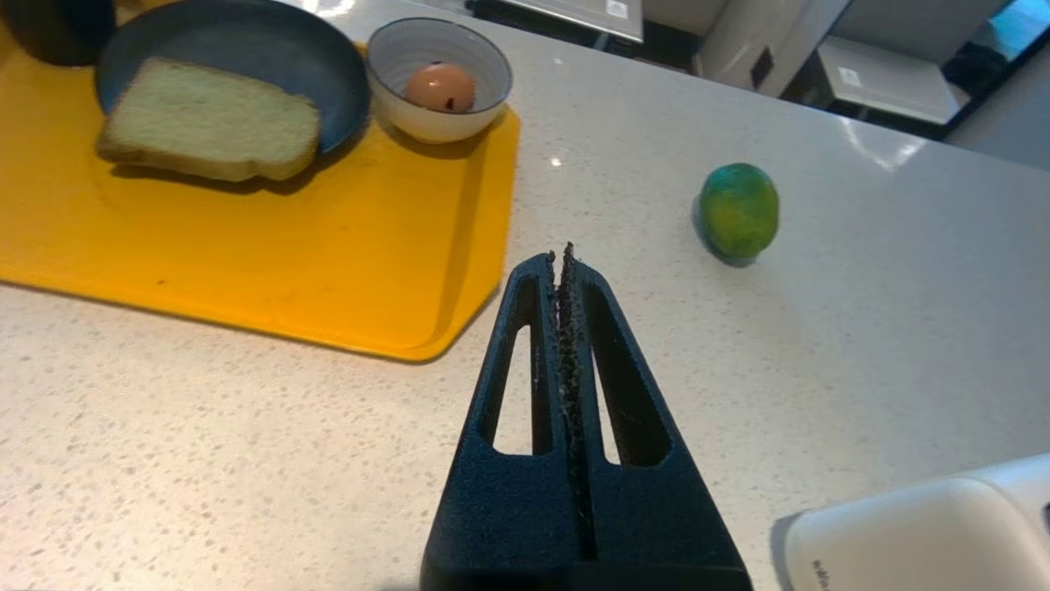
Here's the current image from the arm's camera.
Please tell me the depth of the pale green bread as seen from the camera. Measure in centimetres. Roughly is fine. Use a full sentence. The pale green bread sits 42 cm from the camera.
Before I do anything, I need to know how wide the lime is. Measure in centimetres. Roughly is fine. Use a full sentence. From the image, the width of the lime is estimated at 7 cm.
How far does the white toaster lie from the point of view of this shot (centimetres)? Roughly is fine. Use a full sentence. The white toaster is at a depth of 27 cm.
